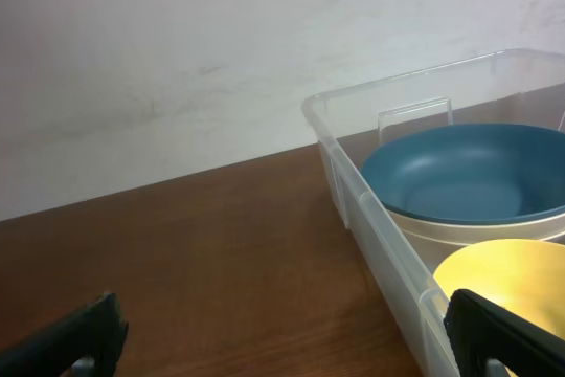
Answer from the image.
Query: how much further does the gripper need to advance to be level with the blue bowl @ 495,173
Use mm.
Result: 275mm
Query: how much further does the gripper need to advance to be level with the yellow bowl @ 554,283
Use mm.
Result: 109mm
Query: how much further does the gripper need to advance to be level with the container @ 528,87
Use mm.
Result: 342mm
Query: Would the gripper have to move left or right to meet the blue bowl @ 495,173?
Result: Right
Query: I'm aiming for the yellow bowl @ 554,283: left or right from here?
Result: Right
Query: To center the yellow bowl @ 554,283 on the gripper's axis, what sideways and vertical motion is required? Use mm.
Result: 183mm to the right and 87mm down
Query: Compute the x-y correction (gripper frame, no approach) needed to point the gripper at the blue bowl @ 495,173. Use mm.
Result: 230mm to the right and 76mm down
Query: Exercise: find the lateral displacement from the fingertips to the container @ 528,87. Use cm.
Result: 28.5cm to the right
